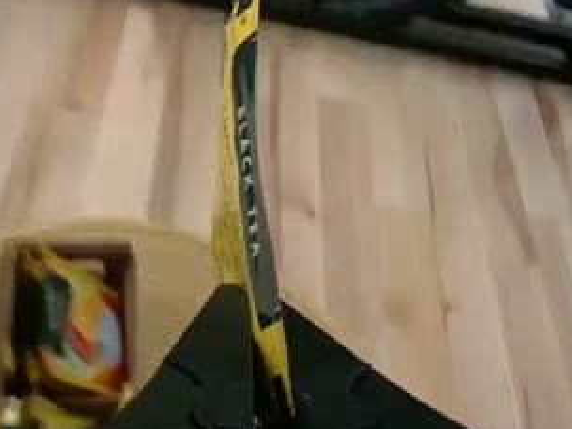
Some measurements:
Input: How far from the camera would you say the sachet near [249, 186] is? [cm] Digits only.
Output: 9.5
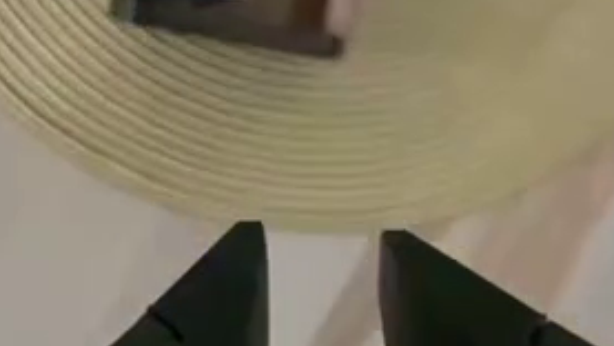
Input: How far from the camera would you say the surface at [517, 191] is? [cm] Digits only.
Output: 31.1
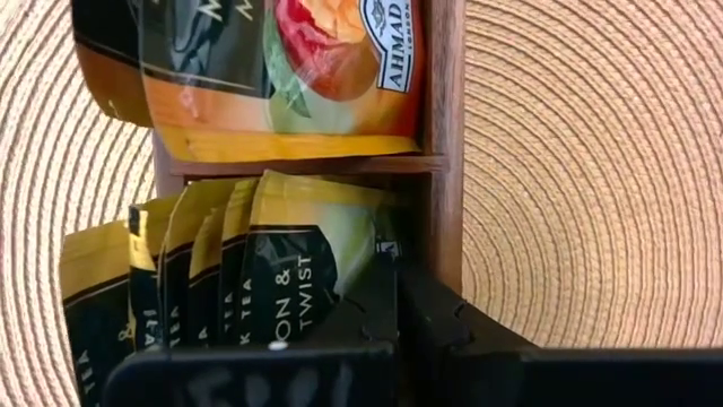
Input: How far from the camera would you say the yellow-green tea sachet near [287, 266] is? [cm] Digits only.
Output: 7.5
